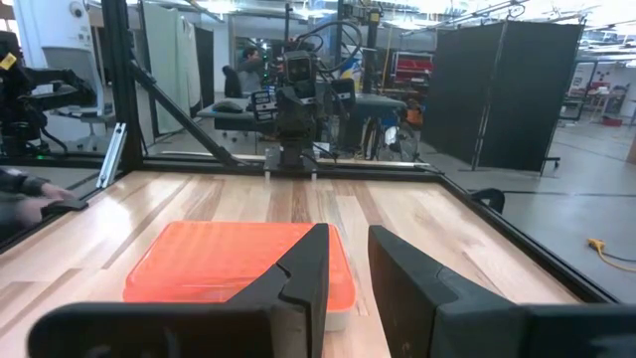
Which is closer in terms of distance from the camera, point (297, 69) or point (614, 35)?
point (297, 69)

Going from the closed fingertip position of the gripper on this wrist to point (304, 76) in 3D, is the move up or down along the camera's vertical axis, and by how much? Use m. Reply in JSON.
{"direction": "up", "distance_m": 0.206}

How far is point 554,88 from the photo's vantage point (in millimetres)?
3527

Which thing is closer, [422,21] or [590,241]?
[590,241]

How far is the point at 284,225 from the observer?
1.277ft

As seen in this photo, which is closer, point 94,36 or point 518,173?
point 94,36

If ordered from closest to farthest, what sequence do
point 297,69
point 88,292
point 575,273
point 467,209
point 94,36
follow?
1. point 88,292
2. point 575,273
3. point 297,69
4. point 467,209
5. point 94,36

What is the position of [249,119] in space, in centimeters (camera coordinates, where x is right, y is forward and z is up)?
(-25.6, 119.3, 22.4)

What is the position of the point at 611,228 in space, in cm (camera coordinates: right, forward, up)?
(242.9, 266.5, -39.5)

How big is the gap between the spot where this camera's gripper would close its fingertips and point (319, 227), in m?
0.013

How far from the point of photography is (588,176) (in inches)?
156.80

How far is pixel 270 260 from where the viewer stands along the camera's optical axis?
1.058ft

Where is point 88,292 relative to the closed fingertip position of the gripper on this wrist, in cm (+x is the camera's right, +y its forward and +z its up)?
(-26.1, 24.0, -10.3)

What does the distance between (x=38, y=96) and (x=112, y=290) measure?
0.630m

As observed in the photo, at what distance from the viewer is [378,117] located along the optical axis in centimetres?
130.6

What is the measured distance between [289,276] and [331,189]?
0.634 meters

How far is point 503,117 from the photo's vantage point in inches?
145.08

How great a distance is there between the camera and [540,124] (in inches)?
144.26

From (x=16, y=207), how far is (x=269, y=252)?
46.2cm

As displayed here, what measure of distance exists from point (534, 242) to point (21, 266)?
2.298 ft

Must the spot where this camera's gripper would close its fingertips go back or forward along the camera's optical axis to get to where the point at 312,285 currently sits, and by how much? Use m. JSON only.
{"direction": "back", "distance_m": 0.044}

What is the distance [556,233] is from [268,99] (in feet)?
9.272

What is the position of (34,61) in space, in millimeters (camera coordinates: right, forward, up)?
(-2809, 3162, 1177)

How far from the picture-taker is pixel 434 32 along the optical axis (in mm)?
4590

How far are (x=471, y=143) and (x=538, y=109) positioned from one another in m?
0.771

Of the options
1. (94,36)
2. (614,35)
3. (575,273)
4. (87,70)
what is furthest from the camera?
(614,35)

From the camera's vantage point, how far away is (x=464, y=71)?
3.992m
